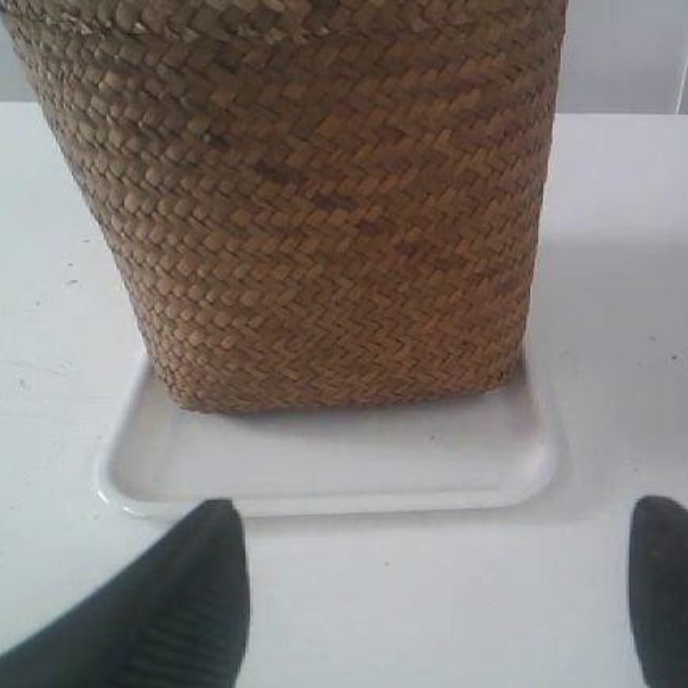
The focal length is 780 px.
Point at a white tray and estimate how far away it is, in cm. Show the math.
Location: (338, 462)
Endpoints: (106, 441), (556, 427)
Apparent size = √((556 − 106)² + (441 − 427)²) = 450 px
Actual size ≈ 20.4 cm
Depth = focal length × actual size / apparent size = 780 × 20.4 / 450 = 35.4 cm
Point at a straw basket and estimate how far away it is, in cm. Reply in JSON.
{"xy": [306, 209], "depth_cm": 27.9}
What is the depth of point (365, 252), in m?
0.297
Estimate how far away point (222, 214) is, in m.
0.278
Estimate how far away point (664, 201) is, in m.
0.551
